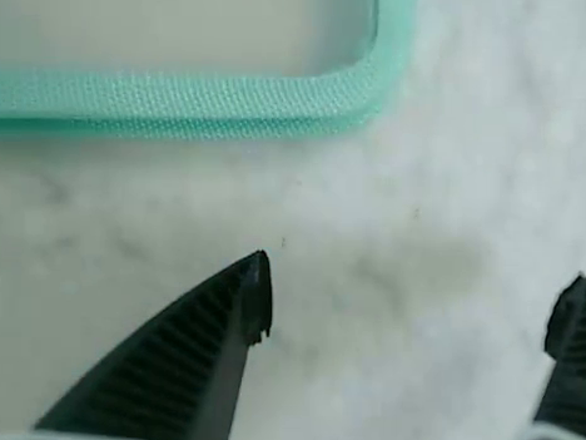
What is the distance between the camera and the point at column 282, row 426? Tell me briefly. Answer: The distance from the camera to the point at column 282, row 426 is 0.135 m.
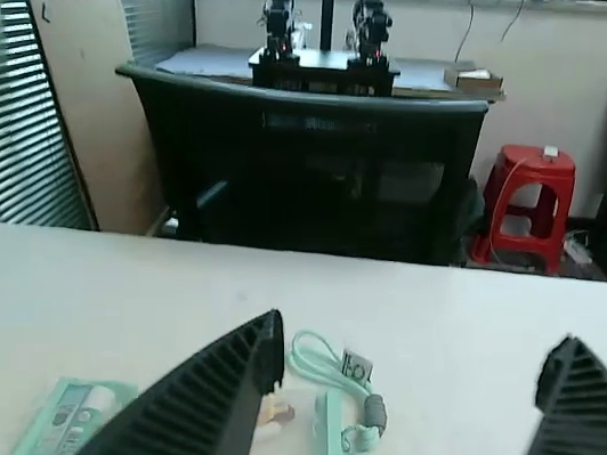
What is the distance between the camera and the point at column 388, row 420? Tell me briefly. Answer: The distance from the camera to the point at column 388, row 420 is 0.400 m.
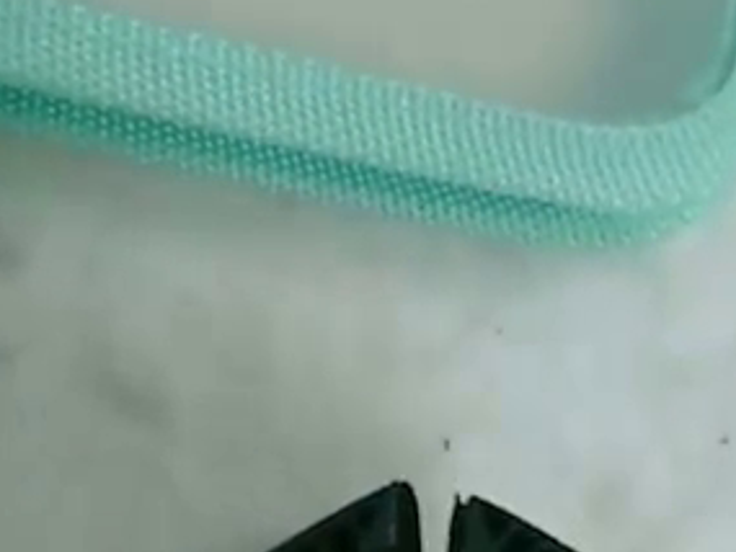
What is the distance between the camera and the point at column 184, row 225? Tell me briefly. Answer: The distance from the camera to the point at column 184, row 225 is 0.141 m.
